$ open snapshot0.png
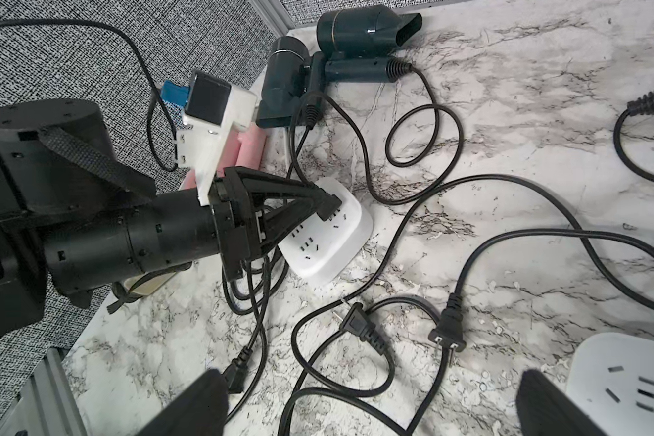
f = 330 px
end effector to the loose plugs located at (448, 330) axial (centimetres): 12.9
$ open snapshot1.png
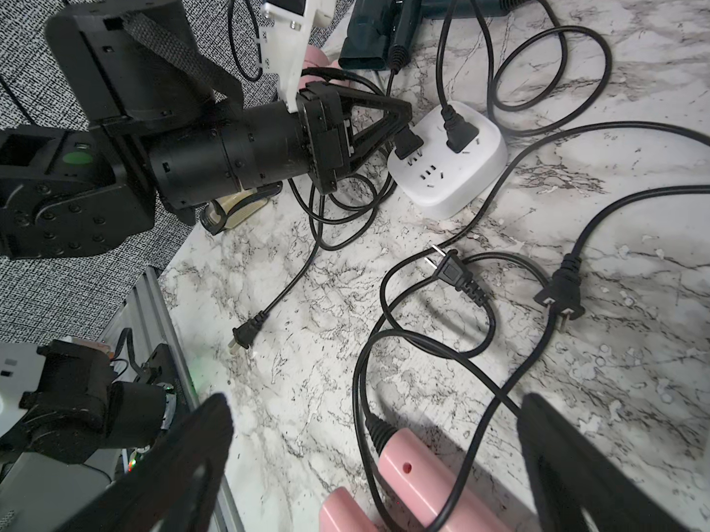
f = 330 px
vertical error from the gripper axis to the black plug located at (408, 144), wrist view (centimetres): up by 1.7
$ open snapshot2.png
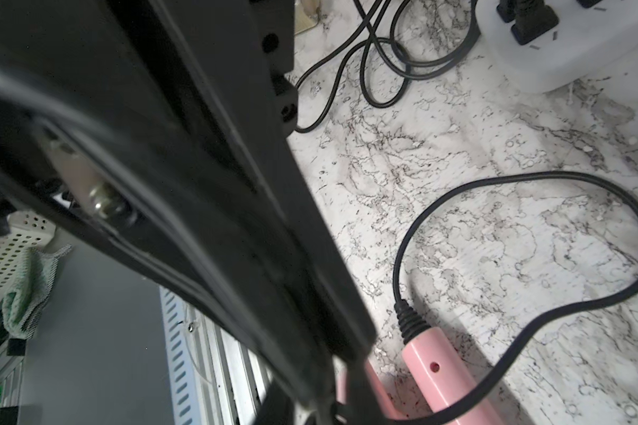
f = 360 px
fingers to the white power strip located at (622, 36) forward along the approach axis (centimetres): 19.0
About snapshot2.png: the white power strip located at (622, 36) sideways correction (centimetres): right by 19.9
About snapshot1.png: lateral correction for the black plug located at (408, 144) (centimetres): right by 2.8
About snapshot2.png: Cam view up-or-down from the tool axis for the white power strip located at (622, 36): up
